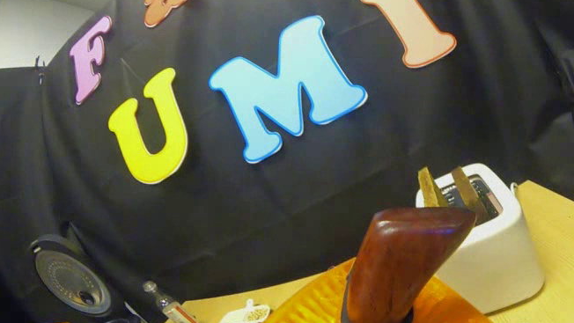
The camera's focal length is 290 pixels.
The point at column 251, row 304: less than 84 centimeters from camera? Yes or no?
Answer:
Yes.
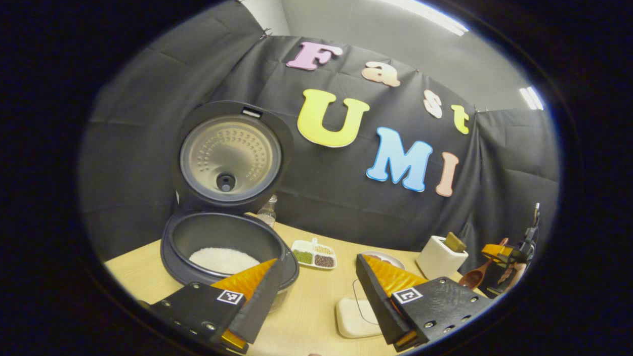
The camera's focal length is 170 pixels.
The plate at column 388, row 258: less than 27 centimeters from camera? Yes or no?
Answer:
No.
